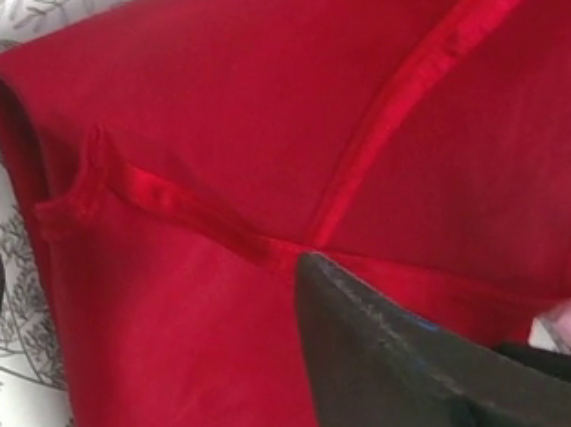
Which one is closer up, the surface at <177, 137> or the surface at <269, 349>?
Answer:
the surface at <177, 137>
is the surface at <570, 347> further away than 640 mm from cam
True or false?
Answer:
false
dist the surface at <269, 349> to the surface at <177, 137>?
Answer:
99 mm
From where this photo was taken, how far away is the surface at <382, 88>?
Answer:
265 mm
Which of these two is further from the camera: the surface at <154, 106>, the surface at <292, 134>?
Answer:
the surface at <292, 134>
